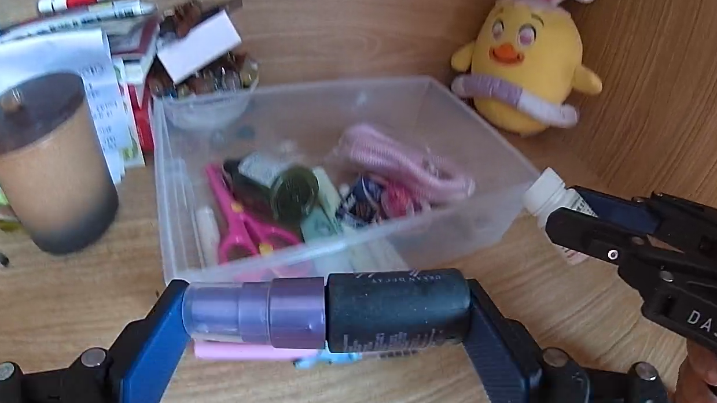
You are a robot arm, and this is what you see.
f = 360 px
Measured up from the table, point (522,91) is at 7.9 cm.
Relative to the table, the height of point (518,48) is 11.5 cm.
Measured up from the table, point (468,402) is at 0.0 cm.
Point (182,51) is 9.3 cm above the table.
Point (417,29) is 8.4 cm above the table.
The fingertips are 9.4 cm off the table.
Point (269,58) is 4.6 cm above the table.
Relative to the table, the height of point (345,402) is 0.0 cm.
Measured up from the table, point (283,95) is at 6.9 cm.
